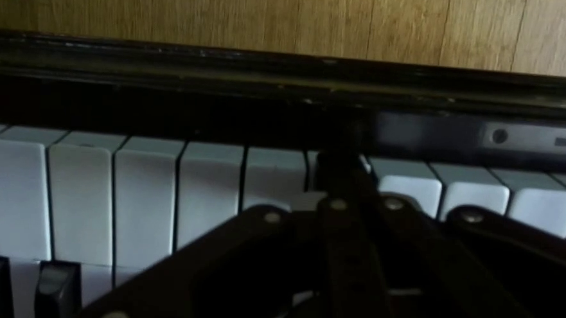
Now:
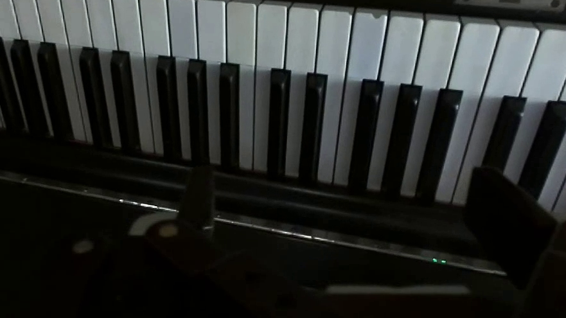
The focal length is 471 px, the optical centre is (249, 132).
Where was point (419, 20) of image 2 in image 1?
[434, 183]
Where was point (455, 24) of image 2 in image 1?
[500, 191]
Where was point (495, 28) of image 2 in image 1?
out of view
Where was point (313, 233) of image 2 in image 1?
out of view
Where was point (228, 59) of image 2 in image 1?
[56, 253]
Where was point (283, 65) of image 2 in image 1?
hidden
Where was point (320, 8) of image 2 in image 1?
[242, 152]
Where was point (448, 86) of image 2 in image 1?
hidden
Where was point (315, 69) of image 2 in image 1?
hidden
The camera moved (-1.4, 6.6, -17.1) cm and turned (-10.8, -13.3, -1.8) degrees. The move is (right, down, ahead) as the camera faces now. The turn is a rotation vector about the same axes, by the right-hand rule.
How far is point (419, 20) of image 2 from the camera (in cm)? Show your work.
In image 1: (434, 183)
Lens distortion: small
Without the rotation = (434, 183) rotated by (10.8, 13.3, 1.8) degrees = (574, 103)
Shift in x = 574 − 419 = 155 px
Pixels from centre = 574 − 249 = 325 px
Depth = (focal length × move right − pixels from centre × move ahead) / shift = (471 × (-1.4) − 325 × (-17.1)) / 155 = (-659.4 − (-5557.5)) / 155 = 4898.1 / 155 = 31.6 cm
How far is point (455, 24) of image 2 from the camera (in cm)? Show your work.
In image 1: (500, 191)
Lens distortion: small
Without the rotation = (500, 191) rotated by (10.8, 13.3, 1.8) degrees = (660, 115)
Shift in x = 660 − 455 = 205 px
Pixels from centre = 660 − 249 = 411 px
Depth = (focal length × move right − pixels from centre × move ahead) / shift = (471 × (-1.4) − 411 × (-17.1)) / 205 = (-659.4 − (-7028.1)) / 205 = 6368.7 / 205 = 31.1 cm
